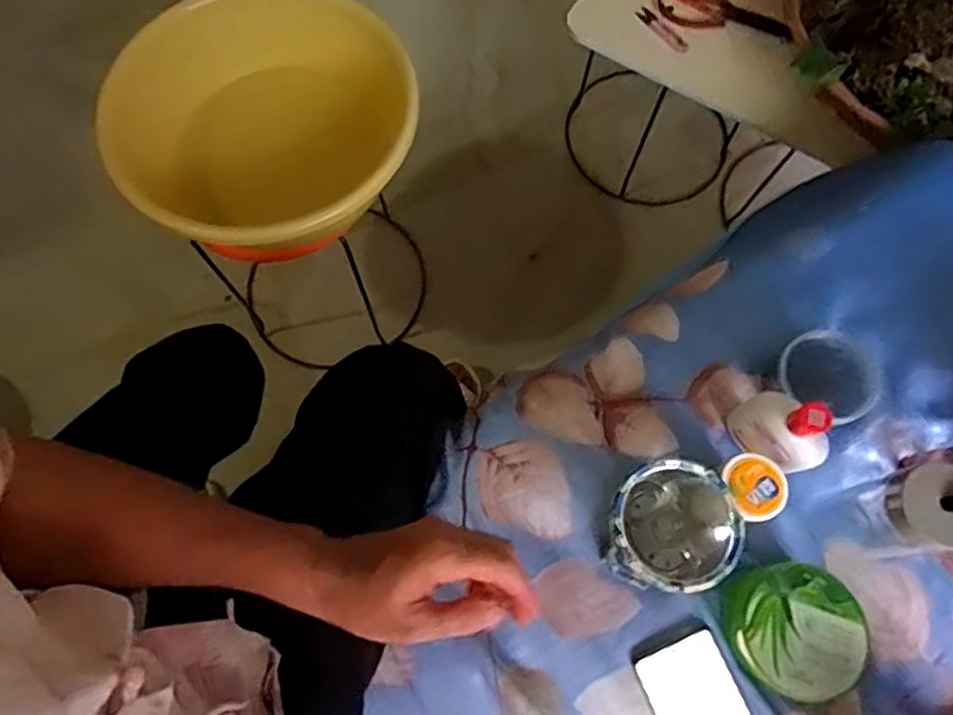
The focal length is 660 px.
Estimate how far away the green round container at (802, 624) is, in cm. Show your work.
Opposite edges: (722, 632), (868, 632)
True span ≈ 12.2 cm
Span in pixels = 868 - 722 = 146 px
Depth = focal length × true span / span in pixels = 660 × 12.2 / 146 = 55.2 cm
